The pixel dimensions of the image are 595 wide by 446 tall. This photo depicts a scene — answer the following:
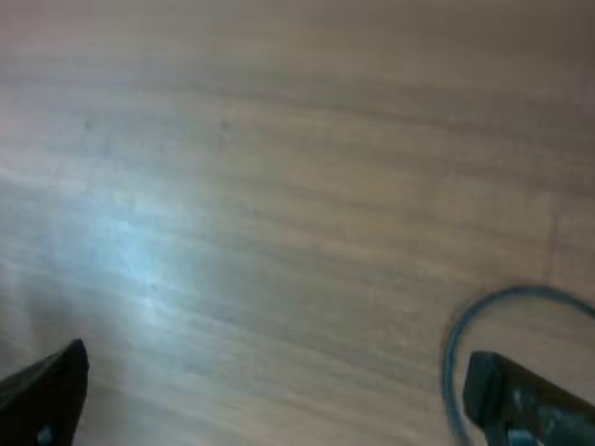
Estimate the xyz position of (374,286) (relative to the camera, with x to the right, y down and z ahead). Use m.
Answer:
(0.063, 0.052, 0.332)

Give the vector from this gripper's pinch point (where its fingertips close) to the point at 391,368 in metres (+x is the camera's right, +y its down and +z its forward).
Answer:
(0.074, 0.074, 0.208)

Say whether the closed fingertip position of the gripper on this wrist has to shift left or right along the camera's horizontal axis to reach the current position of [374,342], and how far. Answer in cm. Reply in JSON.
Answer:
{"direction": "right", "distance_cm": 6.3}

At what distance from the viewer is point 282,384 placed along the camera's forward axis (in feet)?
1.006

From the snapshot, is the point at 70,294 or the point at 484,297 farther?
the point at 70,294

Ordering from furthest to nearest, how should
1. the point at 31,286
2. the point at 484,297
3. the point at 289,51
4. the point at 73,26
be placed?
the point at 73,26 → the point at 289,51 → the point at 31,286 → the point at 484,297

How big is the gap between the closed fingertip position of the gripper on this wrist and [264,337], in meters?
0.237

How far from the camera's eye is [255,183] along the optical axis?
0.390 m

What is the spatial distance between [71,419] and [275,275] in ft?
0.861

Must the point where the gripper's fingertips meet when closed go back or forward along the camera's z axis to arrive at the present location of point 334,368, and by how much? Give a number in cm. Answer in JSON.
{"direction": "forward", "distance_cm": 21.3}

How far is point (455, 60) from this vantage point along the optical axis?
42.9 cm

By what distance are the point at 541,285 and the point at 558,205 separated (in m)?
0.076

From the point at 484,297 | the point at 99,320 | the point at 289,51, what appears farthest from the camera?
the point at 289,51

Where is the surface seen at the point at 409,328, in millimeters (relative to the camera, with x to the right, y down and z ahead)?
(87, 82, 314)

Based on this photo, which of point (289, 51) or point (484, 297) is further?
point (289, 51)

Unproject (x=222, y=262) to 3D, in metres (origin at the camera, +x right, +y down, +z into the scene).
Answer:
(-0.067, 0.035, 0.358)

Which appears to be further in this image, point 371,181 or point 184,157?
point 184,157

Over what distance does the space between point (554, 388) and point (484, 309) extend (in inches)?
10.30

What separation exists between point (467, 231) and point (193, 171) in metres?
0.264

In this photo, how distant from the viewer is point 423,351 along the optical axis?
0.306 meters

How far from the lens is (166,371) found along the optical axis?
320 mm

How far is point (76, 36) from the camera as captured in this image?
0.532 meters

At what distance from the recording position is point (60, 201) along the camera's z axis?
409mm

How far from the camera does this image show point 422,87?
419mm

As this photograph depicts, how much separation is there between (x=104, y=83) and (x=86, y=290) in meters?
0.266

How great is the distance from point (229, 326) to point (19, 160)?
1.064 feet

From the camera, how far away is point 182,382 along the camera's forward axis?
1.035 feet
